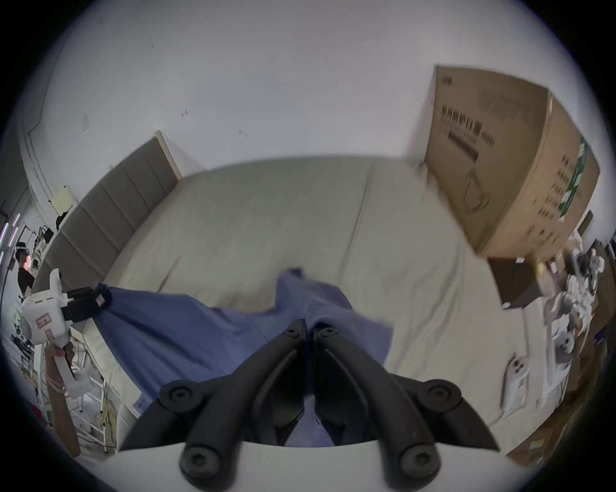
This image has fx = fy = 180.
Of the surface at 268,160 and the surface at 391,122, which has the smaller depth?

surface at 391,122

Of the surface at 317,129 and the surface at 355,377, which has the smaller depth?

surface at 355,377

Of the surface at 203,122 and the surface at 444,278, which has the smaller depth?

surface at 444,278

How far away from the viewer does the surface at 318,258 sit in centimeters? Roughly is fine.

44

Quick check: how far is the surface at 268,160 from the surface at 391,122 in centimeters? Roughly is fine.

63

